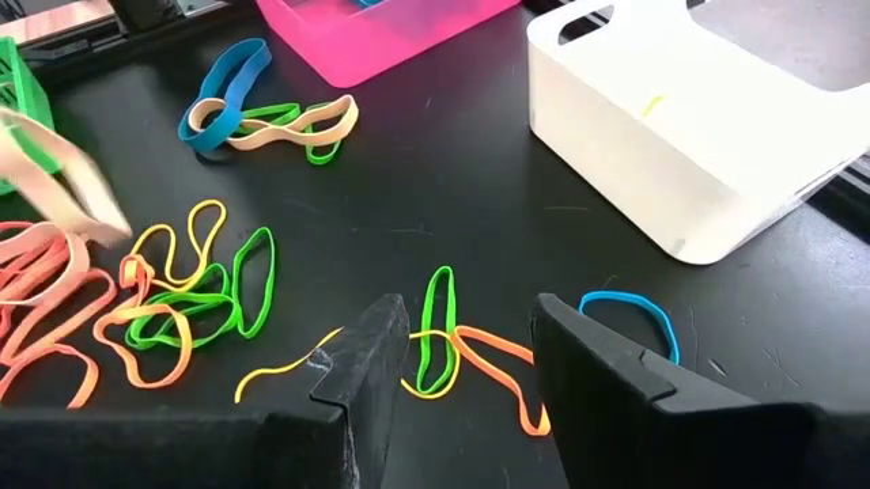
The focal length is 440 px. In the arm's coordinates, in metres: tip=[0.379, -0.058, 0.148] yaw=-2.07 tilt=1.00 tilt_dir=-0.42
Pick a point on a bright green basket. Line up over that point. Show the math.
Bright green basket: at (25, 101)
Going straight down, the gripper lands at: (485, 447)
Offset right in the picture ~ -0.352 m
Offset up in the picture ~ 0.249 m
Picture right, in the arm's axes = (cos(yaw), sin(yaw)) = (cos(-2.07), sin(-2.07)) = (-0.479, -0.878)
Picture up, in the arm's axes = (-sin(yaw), cos(yaw)) = (0.878, -0.479)
Move = offset right * picture right + offset up * picture up = -0.352 * (-0.479, -0.878) + 0.249 * (0.878, -0.479) = (0.387, 0.190) m
New position = tip + move = (0.379, -0.058) + (0.387, 0.190) = (0.766, 0.132) m
Length of the move = sqrt(0.387**2 + 0.190**2) = 0.431 m
Lined up to begin with (within 0.02 m)? 0.431 >= 0.02, so no
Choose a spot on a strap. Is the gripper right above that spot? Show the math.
Strap: at (249, 55)
Going straight down, the gripper lands at: (485, 447)
Offset right in the picture ~ -0.212 m
Offset up in the picture ~ 0.362 m
Picture right, in the arm's axes = (cos(yaw), sin(yaw)) = (cos(-2.07), sin(-2.07)) = (-0.479, -0.878)
Picture up, in the arm's axes = (-sin(yaw), cos(yaw)) = (0.878, -0.479)
Move = offset right * picture right + offset up * picture up = -0.212 * (-0.479, -0.878) + 0.362 * (0.878, -0.479) = (0.419, 0.013) m
New position = tip + move = (0.379, -0.058) + (0.419, 0.013) = (0.798, -0.045) m
Length of the move = sqrt(0.419**2 + 0.013**2) = 0.419 m
Lined up (within 0.02 m)? 0.419 >= 0.02, so no
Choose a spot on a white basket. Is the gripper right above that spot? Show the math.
White basket: at (699, 135)
Going straight down, the gripper lands at: (485, 447)
Offset right in the picture ~ 0.175 m
Offset up in the picture ~ 0.213 m
Picture right, in the arm's axes = (cos(yaw), sin(yaw)) = (cos(-2.07), sin(-2.07)) = (-0.479, -0.878)
Picture up, in the arm's axes = (-sin(yaw), cos(yaw)) = (0.878, -0.479)
Move = offset right * picture right + offset up * picture up = 0.175 * (-0.479, -0.878) + 0.213 * (0.878, -0.479) = (0.103, -0.256) m
New position = tip + move = (0.379, -0.058) + (0.103, -0.256) = (0.482, -0.314) m
Length of the move = sqrt(0.103**2 + (-0.256)**2) = 0.276 m
Lined up (within 0.02 m)? 0.276 >= 0.02, so no
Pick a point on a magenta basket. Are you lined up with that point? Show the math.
Magenta basket: at (355, 40)
Going straight down, the gripper lands at: (485, 447)
Offset right in the picture ~ -0.089 m
Offset up in the picture ~ 0.308 m
Picture right, in the arm's axes = (cos(yaw), sin(yaw)) = (cos(-2.07), sin(-2.07)) = (-0.479, -0.878)
Picture up, in the arm's axes = (-sin(yaw), cos(yaw)) = (0.878, -0.479)
Move = offset right * picture right + offset up * picture up = -0.089 * (-0.479, -0.878) + 0.308 * (0.878, -0.479) = (0.313, -0.069) m
New position = tip + move = (0.379, -0.058) + (0.313, -0.069) = (0.692, -0.127) m
Length of the move = sqrt(0.313**2 + (-0.069)**2) = 0.321 m
Lined up (within 0.02 m)? 0.321 >= 0.02, so no
